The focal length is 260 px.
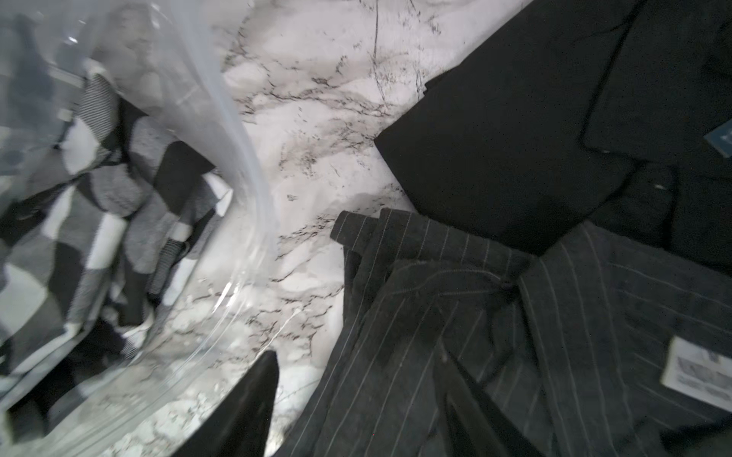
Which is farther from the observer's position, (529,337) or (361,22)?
(361,22)

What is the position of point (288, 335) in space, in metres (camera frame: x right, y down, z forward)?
(-0.048, 0.076, 0.183)

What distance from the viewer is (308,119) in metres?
0.21

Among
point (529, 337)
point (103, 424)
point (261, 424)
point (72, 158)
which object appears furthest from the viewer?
point (103, 424)

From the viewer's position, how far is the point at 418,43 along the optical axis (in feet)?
0.67

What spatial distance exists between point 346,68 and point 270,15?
0.09 m

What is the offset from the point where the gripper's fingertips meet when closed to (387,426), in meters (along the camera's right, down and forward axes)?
(0.016, 0.048, 0.037)

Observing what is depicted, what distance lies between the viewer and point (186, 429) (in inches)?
7.18

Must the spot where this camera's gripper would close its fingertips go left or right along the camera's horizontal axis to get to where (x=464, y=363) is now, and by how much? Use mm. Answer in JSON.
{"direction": "right", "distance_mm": 56}

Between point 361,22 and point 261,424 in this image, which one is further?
point 361,22

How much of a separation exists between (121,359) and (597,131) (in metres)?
0.35

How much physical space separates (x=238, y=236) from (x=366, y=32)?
186 millimetres

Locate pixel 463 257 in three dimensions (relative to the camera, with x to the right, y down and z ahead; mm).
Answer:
(64, 20, 152)

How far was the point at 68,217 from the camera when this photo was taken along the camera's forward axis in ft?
0.49

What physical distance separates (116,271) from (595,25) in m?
0.35

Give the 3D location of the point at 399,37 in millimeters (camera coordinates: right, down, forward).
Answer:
(35, -139, 208)

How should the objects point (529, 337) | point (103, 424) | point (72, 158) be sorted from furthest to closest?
point (103, 424), point (72, 158), point (529, 337)

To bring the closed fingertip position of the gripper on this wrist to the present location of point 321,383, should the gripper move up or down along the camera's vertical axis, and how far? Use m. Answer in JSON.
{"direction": "down", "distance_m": 0.043}

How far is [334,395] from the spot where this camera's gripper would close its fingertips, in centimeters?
6.9

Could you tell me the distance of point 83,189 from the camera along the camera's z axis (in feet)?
0.49

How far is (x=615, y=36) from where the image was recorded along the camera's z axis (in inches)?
6.32

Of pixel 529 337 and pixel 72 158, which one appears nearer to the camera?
pixel 529 337

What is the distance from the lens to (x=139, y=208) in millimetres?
160

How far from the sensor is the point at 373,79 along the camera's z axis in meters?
0.20

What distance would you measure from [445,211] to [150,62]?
289mm

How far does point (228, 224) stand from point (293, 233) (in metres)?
0.05

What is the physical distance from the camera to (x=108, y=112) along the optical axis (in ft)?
0.51
